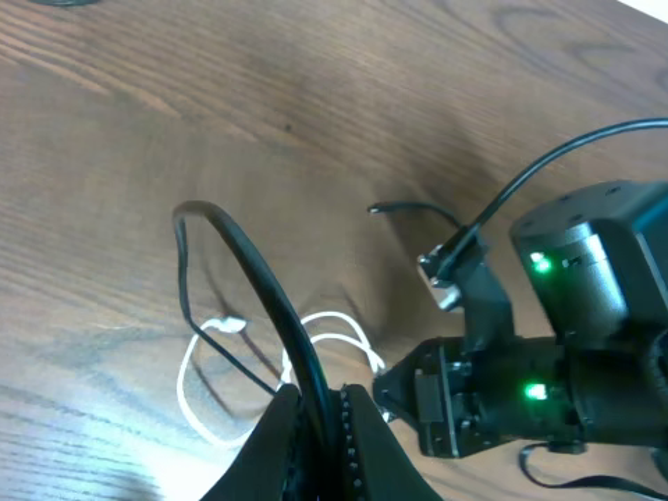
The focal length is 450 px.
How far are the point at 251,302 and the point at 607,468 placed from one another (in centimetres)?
38.9

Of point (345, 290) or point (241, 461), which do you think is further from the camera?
point (345, 290)

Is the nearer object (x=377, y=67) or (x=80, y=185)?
(x=80, y=185)

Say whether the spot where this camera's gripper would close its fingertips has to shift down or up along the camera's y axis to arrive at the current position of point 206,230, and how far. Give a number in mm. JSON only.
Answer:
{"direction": "up", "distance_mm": 51}

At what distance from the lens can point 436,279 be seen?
295 mm

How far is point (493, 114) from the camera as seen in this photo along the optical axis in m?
0.497

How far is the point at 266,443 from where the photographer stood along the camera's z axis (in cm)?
6.8

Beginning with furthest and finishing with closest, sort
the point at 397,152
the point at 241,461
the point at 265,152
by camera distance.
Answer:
1. the point at 397,152
2. the point at 265,152
3. the point at 241,461

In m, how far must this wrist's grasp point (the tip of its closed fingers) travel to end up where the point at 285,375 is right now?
0.300

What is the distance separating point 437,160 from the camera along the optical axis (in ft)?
1.528

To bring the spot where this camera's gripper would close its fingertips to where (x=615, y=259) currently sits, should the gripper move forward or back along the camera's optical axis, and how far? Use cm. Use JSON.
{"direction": "forward", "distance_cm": 8.0}

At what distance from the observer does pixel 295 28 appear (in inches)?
17.74

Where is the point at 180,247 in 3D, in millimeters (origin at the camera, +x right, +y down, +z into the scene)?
(-130, -3, 378)

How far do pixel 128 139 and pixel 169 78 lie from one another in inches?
2.73

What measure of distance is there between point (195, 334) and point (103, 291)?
3.17 inches

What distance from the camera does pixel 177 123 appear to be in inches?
15.71

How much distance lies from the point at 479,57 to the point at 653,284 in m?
0.411

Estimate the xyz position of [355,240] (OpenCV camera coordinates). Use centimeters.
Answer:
(2.0, -1.0, 42.4)

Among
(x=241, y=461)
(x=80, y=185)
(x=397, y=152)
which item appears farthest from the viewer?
(x=397, y=152)

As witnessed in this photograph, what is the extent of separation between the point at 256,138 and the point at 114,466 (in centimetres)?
29.5

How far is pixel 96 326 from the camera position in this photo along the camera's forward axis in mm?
350

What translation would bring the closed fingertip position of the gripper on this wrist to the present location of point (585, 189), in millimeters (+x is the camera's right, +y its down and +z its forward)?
(122, -62, 120)

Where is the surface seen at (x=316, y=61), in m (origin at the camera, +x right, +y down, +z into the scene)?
(-0.018, -0.188, 0.450)

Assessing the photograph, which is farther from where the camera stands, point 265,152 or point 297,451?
point 265,152

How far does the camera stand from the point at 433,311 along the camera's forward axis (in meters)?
0.433

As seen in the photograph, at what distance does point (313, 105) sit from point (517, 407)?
1.058 feet

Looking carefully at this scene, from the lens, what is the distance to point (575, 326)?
0.198m
